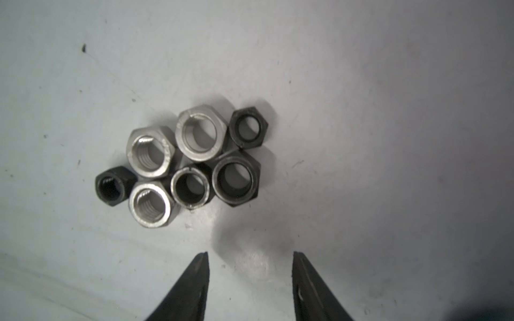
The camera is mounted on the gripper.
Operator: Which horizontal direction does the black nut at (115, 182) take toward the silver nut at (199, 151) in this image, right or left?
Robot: right
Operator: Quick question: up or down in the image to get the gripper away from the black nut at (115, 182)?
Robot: down
